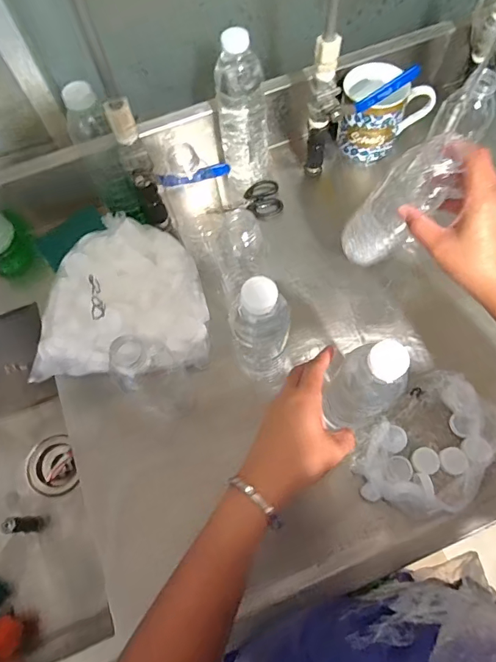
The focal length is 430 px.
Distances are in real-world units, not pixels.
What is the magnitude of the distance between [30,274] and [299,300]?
40.0 cm

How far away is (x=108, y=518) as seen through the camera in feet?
1.656

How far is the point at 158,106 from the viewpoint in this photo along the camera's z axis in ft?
2.170

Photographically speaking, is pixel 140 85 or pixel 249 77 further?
pixel 140 85

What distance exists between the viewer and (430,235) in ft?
1.259

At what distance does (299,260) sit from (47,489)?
2.312 feet

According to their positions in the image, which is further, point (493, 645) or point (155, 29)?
point (155, 29)

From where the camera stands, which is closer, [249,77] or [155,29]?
[249,77]

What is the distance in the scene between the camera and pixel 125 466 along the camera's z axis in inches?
20.56

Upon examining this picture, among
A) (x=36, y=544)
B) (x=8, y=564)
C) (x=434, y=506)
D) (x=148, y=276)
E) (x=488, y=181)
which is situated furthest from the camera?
(x=36, y=544)

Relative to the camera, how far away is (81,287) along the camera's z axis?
0.511m

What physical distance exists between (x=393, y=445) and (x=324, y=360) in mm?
180

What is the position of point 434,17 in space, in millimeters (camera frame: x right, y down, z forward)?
(307, -515, 701)

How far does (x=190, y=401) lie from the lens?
54.8cm

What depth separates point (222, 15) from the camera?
59.4cm

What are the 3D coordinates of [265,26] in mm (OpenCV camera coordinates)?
(24, -432, 610)

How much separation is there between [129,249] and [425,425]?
0.421m

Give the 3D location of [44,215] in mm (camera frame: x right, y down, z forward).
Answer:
(-340, -194, 725)

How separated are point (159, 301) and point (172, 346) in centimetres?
5.8

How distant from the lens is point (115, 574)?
490 millimetres

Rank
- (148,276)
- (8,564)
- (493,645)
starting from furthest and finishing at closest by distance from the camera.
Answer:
(8,564) → (148,276) → (493,645)

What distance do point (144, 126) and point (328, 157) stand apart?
29.7cm

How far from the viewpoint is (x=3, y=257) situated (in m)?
0.613
